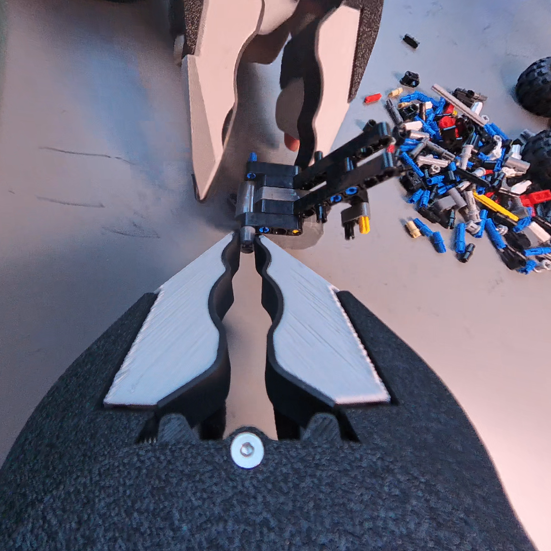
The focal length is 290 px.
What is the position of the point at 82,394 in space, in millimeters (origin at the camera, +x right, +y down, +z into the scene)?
(-44, 27, 62)

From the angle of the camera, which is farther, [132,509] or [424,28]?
[424,28]

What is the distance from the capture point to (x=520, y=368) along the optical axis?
20.5 centimetres

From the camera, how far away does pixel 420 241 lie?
21.7 cm

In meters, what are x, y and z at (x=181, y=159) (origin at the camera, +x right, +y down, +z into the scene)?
(-0.065, -0.080, 0.190)

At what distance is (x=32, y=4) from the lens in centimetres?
19.6

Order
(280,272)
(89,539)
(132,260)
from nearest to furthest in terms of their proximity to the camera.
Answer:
(89,539) < (280,272) < (132,260)

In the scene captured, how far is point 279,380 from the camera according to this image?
0.07 m

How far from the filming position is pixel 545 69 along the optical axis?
0.27 metres

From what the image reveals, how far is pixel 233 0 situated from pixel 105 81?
0.13 meters

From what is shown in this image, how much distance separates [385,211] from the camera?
8.58 inches

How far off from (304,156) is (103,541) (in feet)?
0.56

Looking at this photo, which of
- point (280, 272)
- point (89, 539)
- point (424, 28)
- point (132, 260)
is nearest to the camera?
point (89, 539)

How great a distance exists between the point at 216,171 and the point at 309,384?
115mm

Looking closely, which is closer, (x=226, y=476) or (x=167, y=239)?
(x=226, y=476)

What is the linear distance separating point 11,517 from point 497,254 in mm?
282

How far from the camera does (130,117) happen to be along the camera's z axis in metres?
0.19

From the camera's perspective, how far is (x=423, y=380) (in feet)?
0.24

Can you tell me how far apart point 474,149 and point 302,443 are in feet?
0.93

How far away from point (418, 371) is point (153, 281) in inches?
5.52

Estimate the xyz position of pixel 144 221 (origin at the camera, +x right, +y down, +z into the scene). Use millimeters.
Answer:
(-83, -34, 172)

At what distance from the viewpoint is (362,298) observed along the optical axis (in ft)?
0.63

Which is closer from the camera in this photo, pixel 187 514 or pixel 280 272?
pixel 187 514
